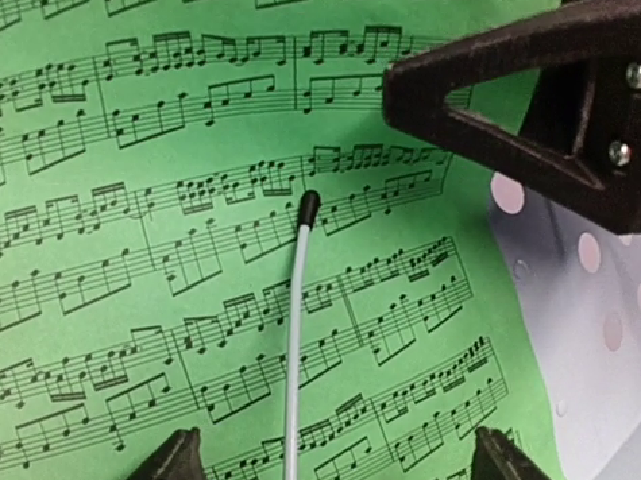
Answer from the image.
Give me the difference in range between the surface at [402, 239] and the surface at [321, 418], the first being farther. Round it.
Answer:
Around 1 inch
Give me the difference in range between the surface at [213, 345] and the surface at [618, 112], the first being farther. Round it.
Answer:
Around 1 inch
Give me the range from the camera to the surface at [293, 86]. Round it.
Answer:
Around 5 inches
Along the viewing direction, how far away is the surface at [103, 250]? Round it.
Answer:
Around 5 inches
